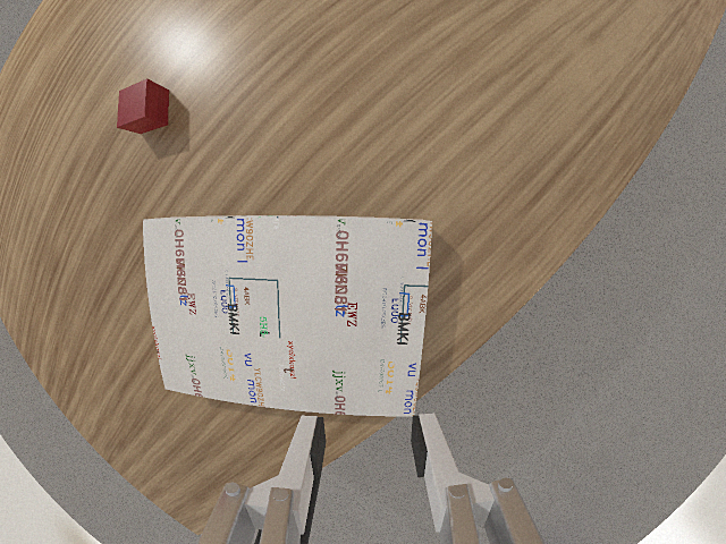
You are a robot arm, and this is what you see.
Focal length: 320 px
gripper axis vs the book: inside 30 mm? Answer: No.
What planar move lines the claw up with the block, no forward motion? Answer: Shift it 152 mm to the left and 163 mm up.
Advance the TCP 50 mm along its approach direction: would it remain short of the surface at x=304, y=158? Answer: Yes.
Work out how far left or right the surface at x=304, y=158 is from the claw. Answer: 40 mm to the left, approximately.
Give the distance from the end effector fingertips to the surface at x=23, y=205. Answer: Roughly 415 mm.
